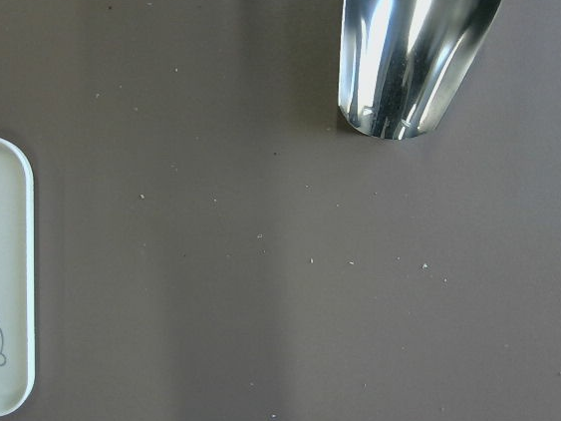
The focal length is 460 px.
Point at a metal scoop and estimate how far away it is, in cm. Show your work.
Position in the image: (417, 16)
Edges: (341, 44), (476, 51)
Span in the image = √((476 − 341)² + (51 − 44)²) = 135 px
Real span ≈ 8.6 cm
Depth = focal length × real span / span in the image = 460 × 8.6 / 135 = 29.3 cm
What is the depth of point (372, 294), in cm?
33.8
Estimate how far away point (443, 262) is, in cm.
33.1
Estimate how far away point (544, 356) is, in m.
0.326
